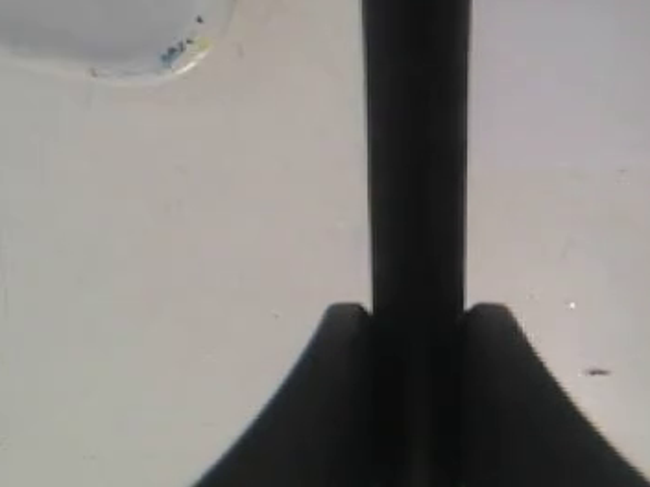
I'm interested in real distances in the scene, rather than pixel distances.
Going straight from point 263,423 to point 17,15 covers 5 inches.
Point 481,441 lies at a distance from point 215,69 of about 4 inches.
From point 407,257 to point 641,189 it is 3 inches.
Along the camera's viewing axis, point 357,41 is 7 inches out.
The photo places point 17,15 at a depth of 7 inches.
